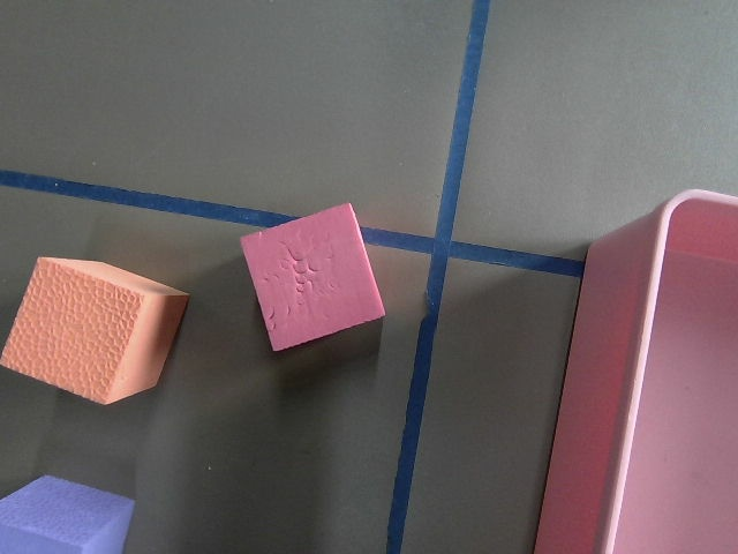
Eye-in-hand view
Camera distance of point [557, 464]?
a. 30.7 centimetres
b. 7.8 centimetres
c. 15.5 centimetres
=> a.
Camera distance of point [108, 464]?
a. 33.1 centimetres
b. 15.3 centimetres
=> a.
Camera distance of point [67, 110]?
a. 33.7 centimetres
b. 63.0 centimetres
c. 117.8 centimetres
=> a.
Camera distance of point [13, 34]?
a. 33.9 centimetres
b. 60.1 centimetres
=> a.
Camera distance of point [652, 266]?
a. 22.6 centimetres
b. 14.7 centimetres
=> a.
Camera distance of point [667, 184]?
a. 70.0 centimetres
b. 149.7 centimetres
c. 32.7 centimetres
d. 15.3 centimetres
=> c.
